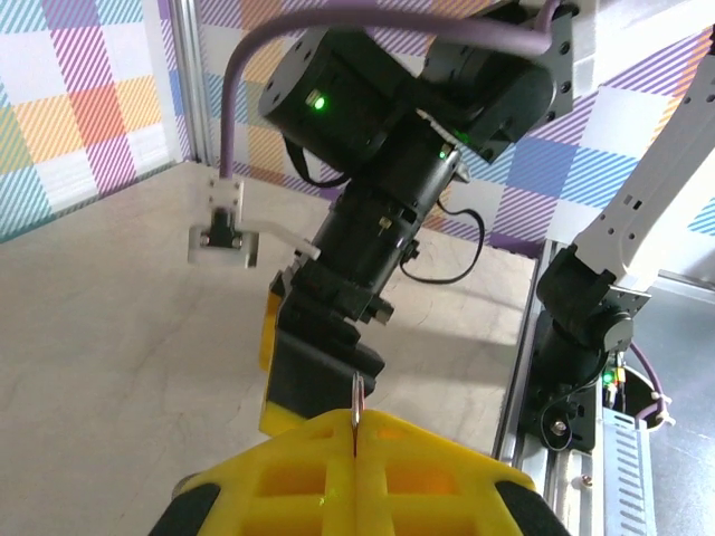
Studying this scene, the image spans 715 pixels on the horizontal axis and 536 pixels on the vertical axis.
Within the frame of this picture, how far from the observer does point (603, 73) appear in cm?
25.1

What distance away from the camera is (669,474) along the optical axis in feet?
1.334

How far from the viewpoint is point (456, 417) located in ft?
1.453

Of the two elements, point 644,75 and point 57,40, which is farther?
point 57,40

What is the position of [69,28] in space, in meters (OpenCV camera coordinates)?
(-0.428, -0.367, 0.661)

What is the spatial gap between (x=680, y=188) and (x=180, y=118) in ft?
2.893

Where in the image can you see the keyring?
(355, 395)

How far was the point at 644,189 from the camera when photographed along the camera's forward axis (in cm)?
36.0

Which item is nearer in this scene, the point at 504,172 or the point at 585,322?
the point at 585,322

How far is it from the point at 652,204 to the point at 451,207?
1.496 feet

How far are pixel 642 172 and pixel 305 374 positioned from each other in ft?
1.082

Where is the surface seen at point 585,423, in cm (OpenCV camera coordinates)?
(23.4, 15.4, 43.4)

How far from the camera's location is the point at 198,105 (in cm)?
90.6

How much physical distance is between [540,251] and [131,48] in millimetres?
798

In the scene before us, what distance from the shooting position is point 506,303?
602 mm

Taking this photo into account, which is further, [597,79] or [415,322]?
[415,322]

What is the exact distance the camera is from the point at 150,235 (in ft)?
2.215

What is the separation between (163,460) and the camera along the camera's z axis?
1.255ft
